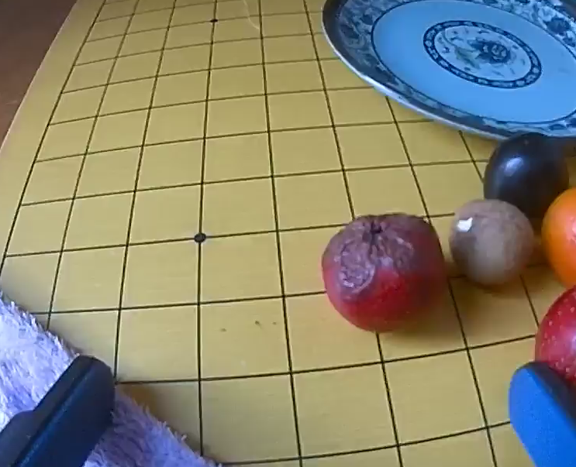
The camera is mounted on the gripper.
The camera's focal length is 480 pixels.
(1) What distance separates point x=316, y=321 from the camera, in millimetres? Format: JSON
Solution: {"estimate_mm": 125}
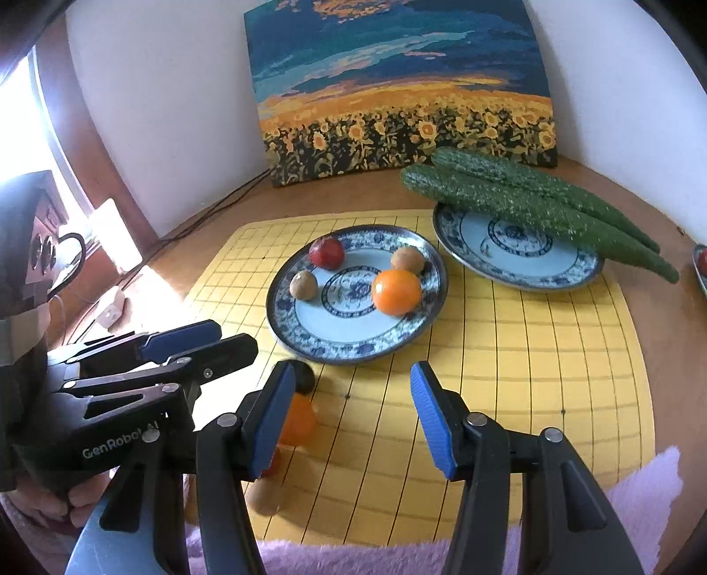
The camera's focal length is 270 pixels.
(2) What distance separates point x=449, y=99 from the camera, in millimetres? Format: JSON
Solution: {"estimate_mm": 307}
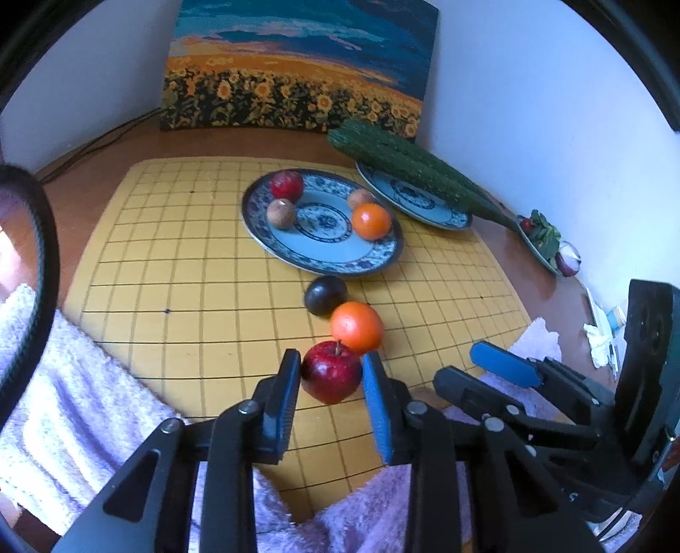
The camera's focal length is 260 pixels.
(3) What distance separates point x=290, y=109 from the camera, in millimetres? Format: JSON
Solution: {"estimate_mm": 355}
